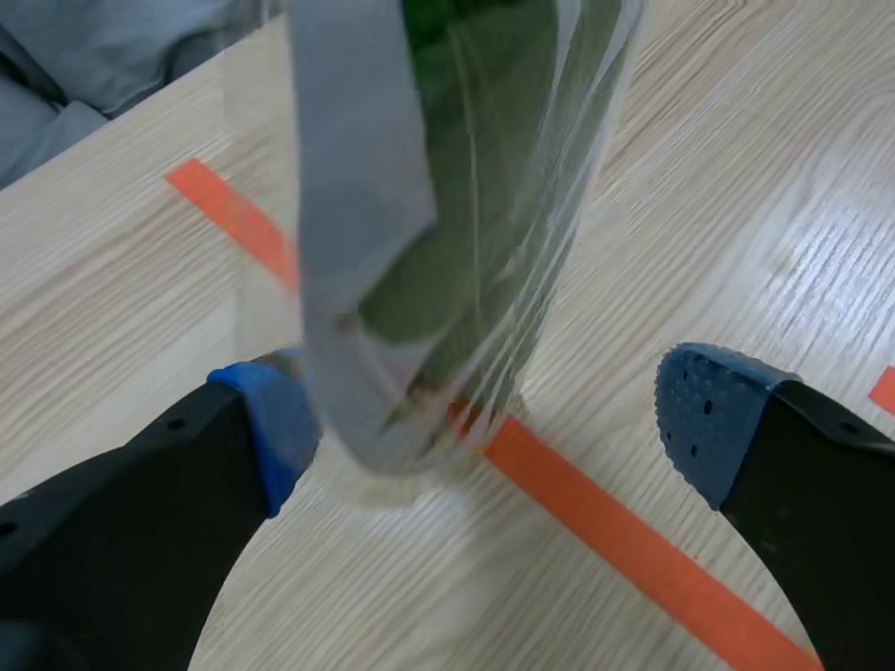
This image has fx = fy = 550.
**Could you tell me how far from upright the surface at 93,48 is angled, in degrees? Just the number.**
20

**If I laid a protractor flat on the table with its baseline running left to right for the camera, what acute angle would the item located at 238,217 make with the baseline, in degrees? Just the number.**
44

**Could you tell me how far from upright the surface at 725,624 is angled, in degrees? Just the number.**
90

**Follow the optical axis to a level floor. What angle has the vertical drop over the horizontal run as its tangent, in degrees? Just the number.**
61

